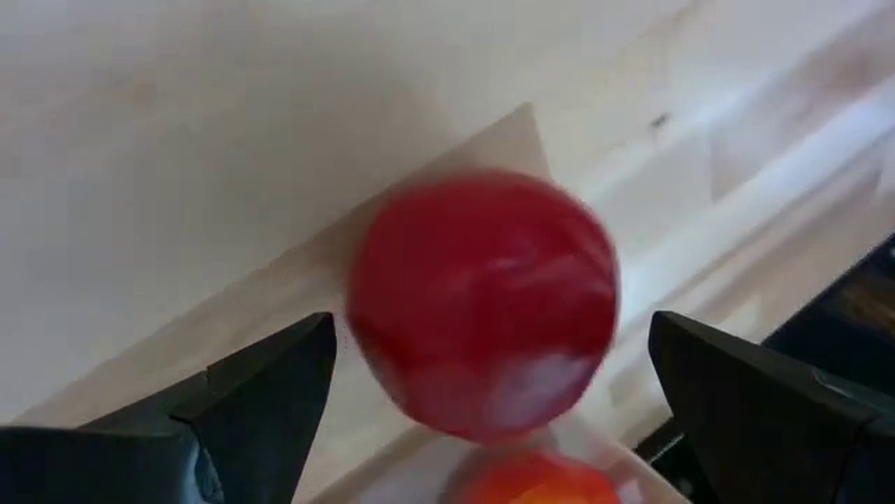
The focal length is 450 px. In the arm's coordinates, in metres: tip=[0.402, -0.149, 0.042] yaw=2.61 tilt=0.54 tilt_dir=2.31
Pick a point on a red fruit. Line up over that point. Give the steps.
Red fruit: at (483, 282)
Spot straight below the gripper: (493, 335)
Gap right in the image ≈ -0.008 m
Gap up in the image ≈ 0.021 m
Image right, in the arm's axes = (cos(yaw), sin(yaw)) = (cos(2.61), sin(2.61)) = (-0.862, 0.507)
Image up, in the arm's axes = (-sin(yaw), cos(yaw)) = (-0.507, -0.862)
Move = gap right × image right + gap up × image up = -0.008 × (-0.862, 0.507) + 0.021 × (-0.507, -0.862) = (-0.004, -0.022) m
Target = tip + move = (0.402, -0.149) + (-0.004, -0.022) = (0.398, -0.171) m
Distance to move = √((-0.004)² + (-0.022)²) = 0.022 m
Already lined up (within 0.02 m)? 0.022 ≥ 0.02, so no
